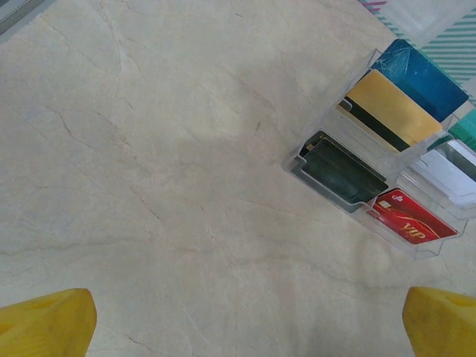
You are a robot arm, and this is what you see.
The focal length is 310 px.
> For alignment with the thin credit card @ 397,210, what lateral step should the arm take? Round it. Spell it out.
Right sixteen centimetres
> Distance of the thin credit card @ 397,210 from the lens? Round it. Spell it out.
Thirty-three centimetres
